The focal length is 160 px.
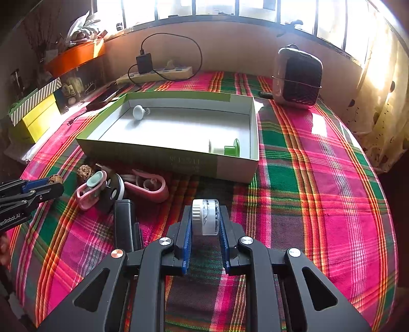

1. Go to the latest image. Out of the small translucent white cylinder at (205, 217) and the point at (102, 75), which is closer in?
the small translucent white cylinder at (205, 217)
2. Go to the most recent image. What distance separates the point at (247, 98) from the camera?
about 23 cm
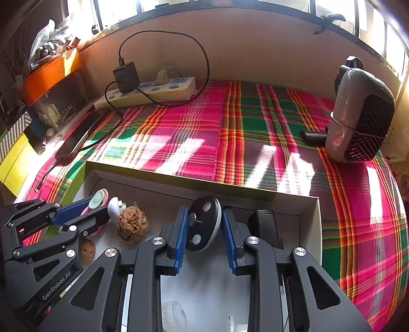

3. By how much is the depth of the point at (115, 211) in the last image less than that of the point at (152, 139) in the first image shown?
9 cm
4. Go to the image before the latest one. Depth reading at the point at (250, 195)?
about 15 cm
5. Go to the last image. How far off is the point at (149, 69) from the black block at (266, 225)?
about 44 cm
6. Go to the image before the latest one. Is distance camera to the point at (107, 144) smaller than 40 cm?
yes
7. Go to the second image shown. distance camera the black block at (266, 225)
about 10 cm
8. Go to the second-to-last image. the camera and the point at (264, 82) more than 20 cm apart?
yes
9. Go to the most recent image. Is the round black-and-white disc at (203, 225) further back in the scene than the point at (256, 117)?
no
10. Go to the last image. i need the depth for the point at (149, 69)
about 34 cm
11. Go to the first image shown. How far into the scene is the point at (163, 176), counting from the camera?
about 17 cm
